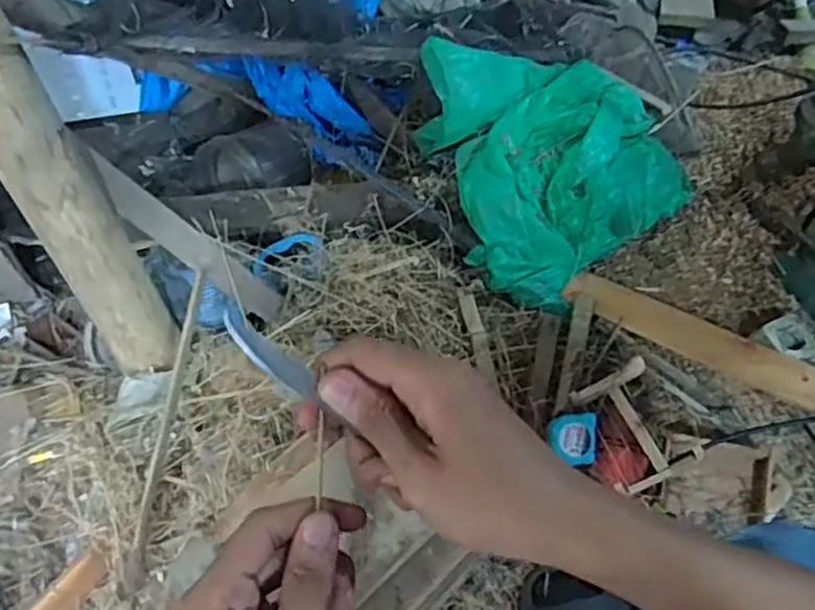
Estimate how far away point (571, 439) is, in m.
0.792
